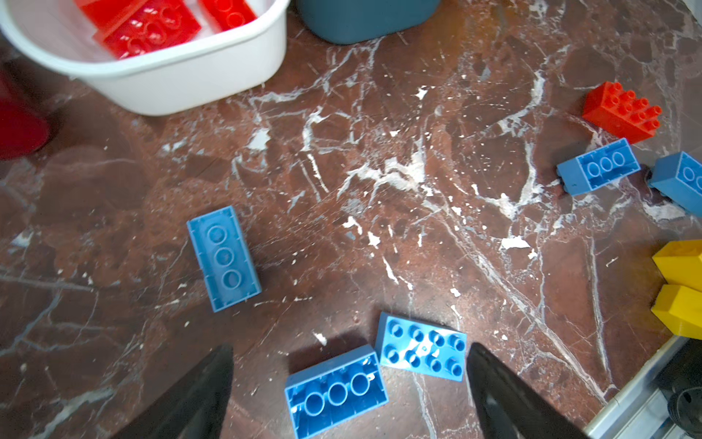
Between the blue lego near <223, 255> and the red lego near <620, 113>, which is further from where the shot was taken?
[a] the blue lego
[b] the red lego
b

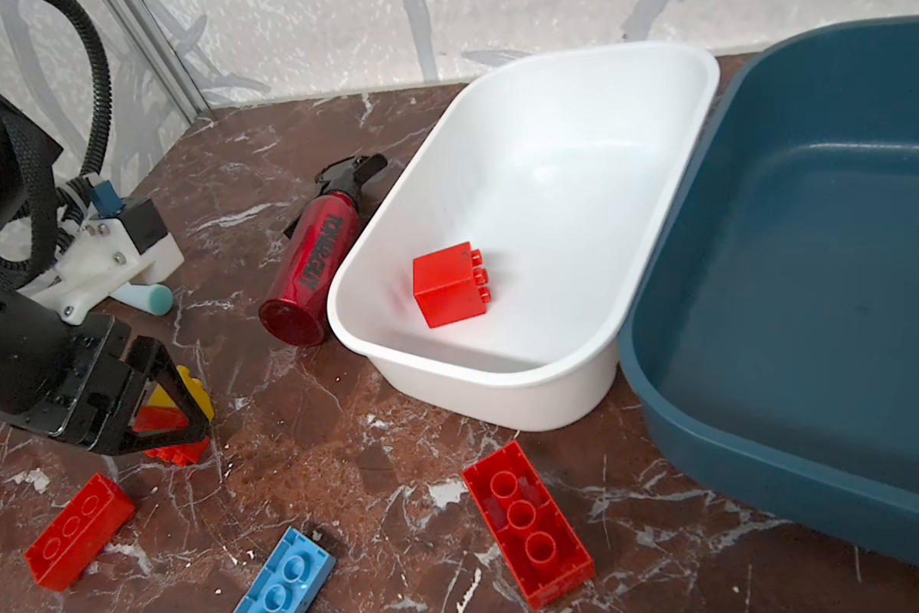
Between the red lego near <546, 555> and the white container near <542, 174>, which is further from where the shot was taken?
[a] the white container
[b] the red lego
a

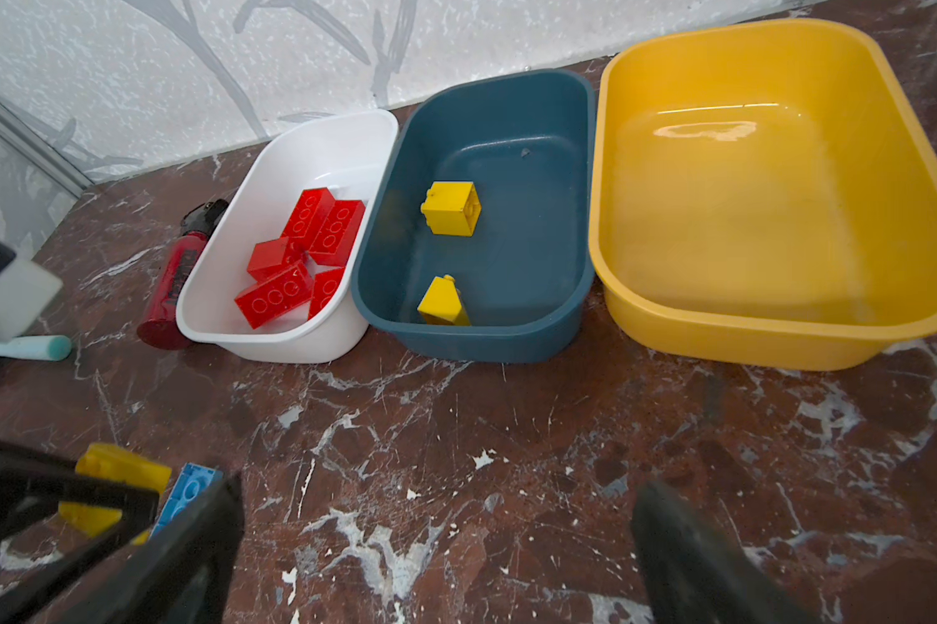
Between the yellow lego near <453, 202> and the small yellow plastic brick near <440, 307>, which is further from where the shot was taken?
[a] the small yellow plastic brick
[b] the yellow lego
b

